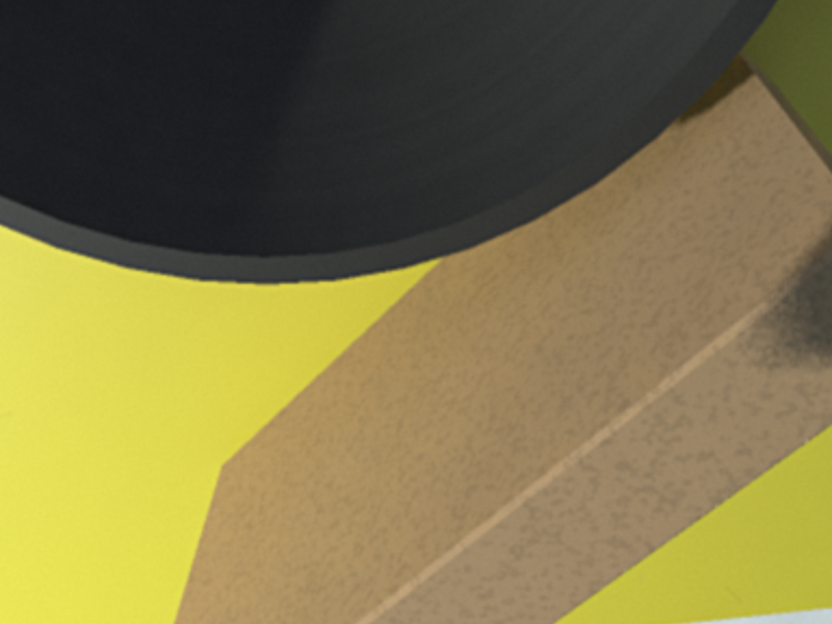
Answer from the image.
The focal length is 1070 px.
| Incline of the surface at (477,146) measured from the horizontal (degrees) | 46 |
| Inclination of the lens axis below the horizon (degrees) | 60 |
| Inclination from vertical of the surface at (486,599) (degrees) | 90 |
